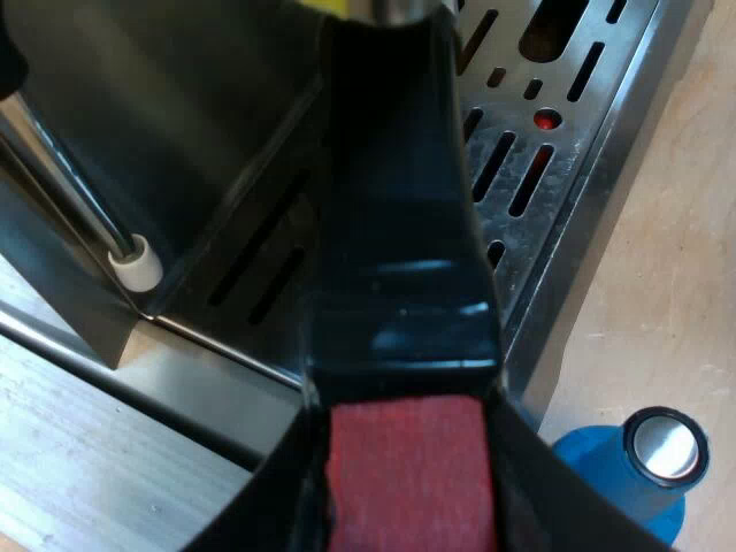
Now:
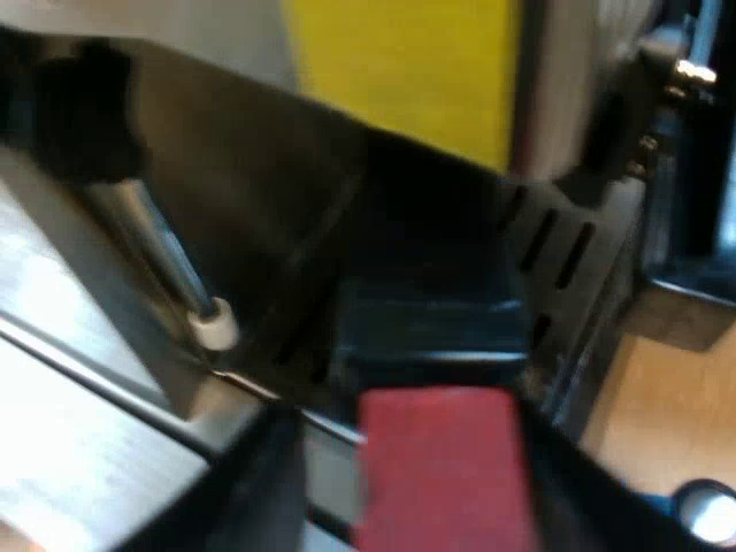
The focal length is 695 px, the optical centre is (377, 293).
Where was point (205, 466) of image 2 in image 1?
[138, 416]
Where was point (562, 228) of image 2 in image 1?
[519, 150]
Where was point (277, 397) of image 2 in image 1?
[214, 342]
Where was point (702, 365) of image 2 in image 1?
[667, 291]
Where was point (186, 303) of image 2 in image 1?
[102, 241]
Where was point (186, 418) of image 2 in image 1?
[116, 366]
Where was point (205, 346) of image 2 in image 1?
[129, 289]
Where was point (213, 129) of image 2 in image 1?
[111, 38]
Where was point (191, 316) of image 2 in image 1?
[110, 256]
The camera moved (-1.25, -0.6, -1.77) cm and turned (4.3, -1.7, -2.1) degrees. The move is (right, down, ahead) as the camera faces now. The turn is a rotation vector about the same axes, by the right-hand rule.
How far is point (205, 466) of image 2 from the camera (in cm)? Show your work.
Match in image 1: (138, 416)
Lens distortion: small
Without the rotation = (138, 416) rotated by (-4.3, 1.7, 2.1) degrees = (152, 461)
Disparity in x = 152 - 205 = -53 px
Pixels from centre = 152 - 377 = -225 px
Depth = (focal length * move right - pixels from centre * move ahead) / disparity = (695 * (-1.25) - (-225) * (-1.77)) / (-53) = (-868.75 - 398.25) / (-53) = -1267 / (-53) = 23.9 cm
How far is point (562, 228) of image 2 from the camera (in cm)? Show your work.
Match in image 1: (519, 150)
Lens distortion: small
Without the rotation = (519, 150) rotated by (-4.3, 1.7, 2.1) degrees = (543, 208)
Disparity in y = 208 - 228 = -20 px
Pixels from centre = 208 - 293 = -85 px
Depth = (focal length * move down - pixels from centre * move ahead) / disparity = (695 * (-0.6) - (-85) * (-1.77)) / (-20) = (-417 - 150.45) / (-20) = -567.45 / (-20) = 28.4 cm
